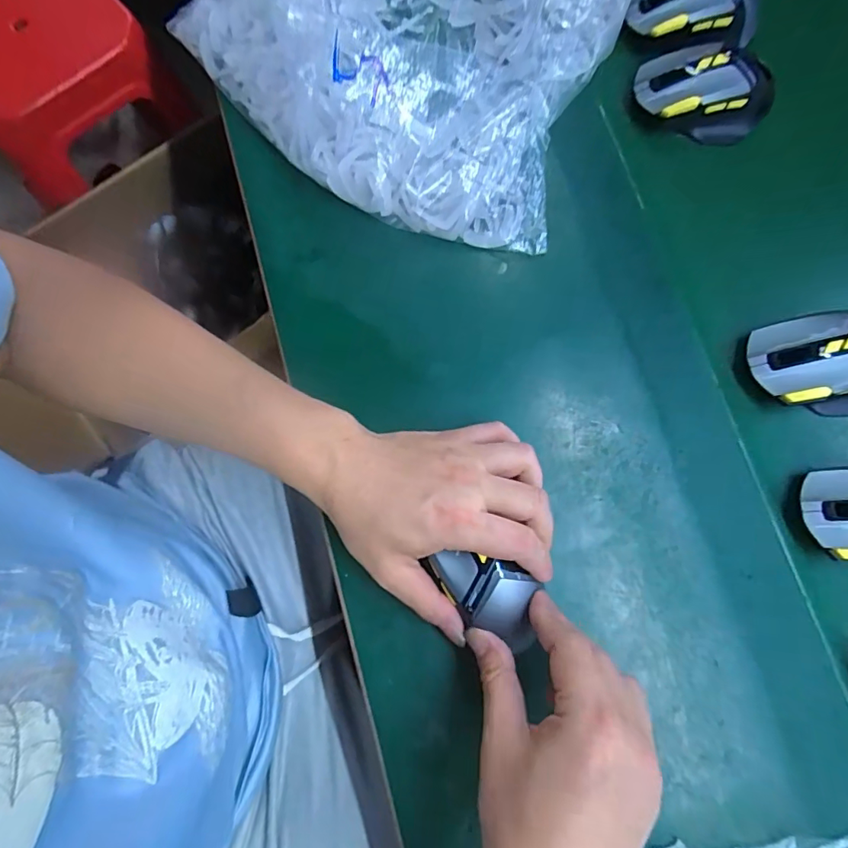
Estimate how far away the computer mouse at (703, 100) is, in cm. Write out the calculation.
Edge pixels: (631, 94), (774, 94)
Actual size ≈ 11.7 cm
Size in the image = 774 - 631 = 143 px
Focal length ≈ 500 px
Distance = focal length · actual size / size in the image = 500 · 11.7 / 143 = 40.9 cm
